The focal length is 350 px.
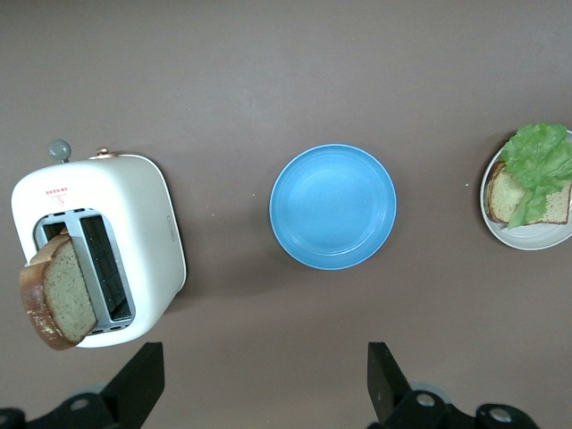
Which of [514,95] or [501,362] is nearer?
[514,95]

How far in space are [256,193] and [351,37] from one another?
0.274 m

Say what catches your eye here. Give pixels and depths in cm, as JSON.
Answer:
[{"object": "beige plate", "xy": [533, 235], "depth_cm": 58.3}]

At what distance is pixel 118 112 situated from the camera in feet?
1.680

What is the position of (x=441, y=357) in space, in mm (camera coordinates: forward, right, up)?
(631, 281, -257)

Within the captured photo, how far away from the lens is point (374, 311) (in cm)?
60.4

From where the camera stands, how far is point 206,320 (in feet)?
1.933

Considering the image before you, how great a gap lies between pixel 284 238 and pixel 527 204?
40.0 centimetres

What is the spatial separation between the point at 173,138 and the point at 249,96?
132 mm

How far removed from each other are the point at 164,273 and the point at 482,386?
2.019 ft

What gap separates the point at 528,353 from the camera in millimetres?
639

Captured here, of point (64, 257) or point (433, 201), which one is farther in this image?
point (433, 201)

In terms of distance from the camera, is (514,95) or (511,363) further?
(511,363)

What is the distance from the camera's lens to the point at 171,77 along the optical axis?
1.662 feet

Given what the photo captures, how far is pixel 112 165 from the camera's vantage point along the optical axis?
1.326 feet

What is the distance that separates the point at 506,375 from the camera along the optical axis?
647mm

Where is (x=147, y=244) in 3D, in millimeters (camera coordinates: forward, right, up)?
(415, -171, -32)

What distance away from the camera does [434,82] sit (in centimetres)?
53.0
